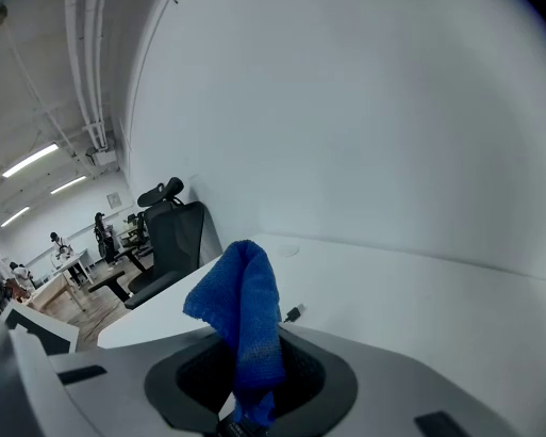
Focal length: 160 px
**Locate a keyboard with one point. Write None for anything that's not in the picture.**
None

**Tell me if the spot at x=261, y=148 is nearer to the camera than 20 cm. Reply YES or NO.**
NO

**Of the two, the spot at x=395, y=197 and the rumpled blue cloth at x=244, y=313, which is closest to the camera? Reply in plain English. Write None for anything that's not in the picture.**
The rumpled blue cloth at x=244, y=313 is in front.

